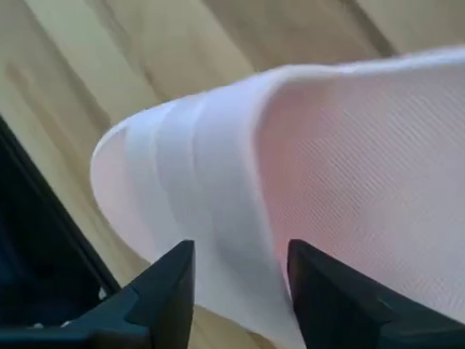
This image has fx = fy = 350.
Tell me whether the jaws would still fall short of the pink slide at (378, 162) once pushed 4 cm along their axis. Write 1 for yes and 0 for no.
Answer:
0
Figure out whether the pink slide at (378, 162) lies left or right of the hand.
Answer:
Right
